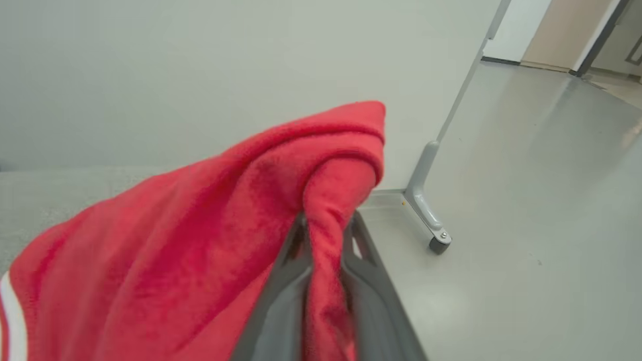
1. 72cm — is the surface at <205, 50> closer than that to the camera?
Yes
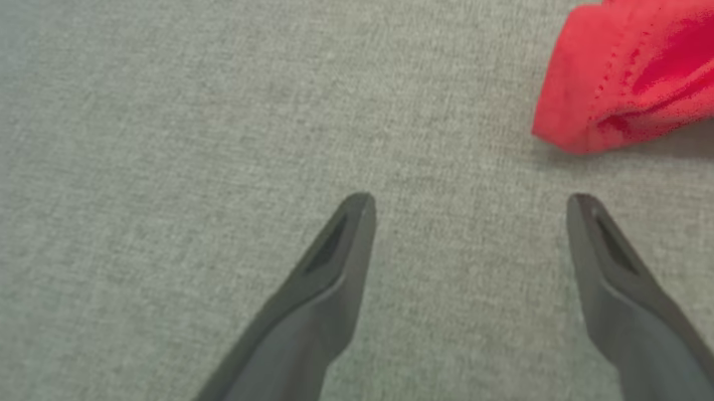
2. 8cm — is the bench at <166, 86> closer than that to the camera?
No
